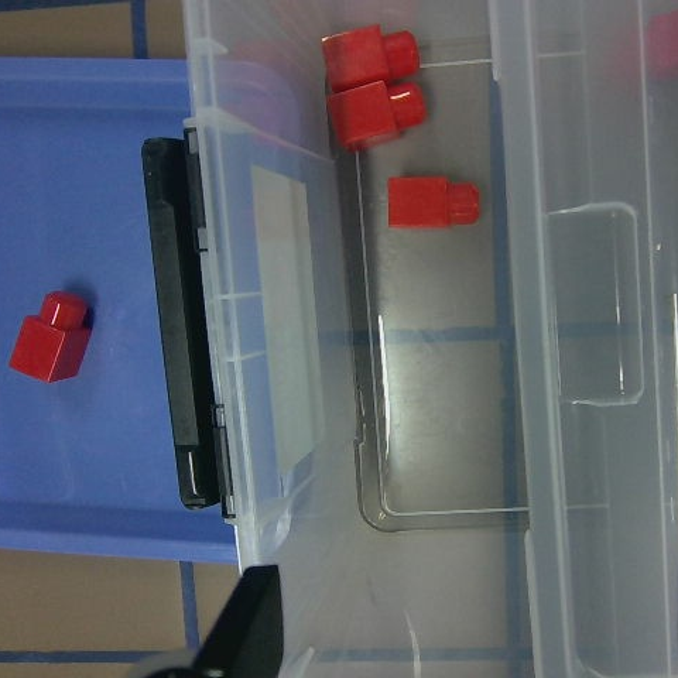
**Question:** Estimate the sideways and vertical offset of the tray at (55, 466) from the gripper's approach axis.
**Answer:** 0.286 m to the left, 0.070 m down

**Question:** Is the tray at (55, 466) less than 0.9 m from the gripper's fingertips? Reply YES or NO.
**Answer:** YES

